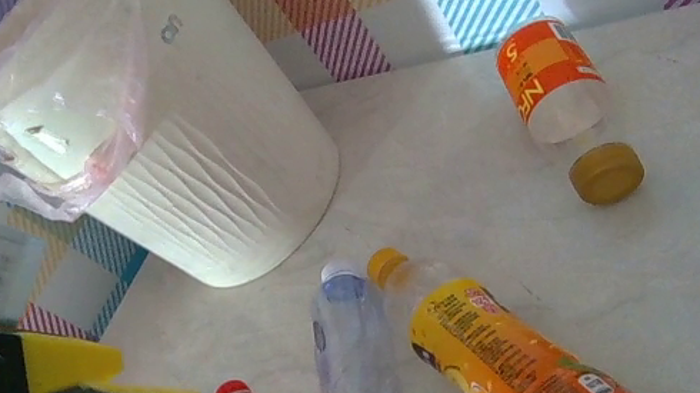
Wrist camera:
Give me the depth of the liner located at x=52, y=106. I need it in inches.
15.5 inches
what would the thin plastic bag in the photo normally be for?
lining a bin to hold trash
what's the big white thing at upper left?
a trash bin
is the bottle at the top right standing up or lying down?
It's lying on its side.
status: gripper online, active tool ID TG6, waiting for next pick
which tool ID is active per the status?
The active tool ID is TG6.
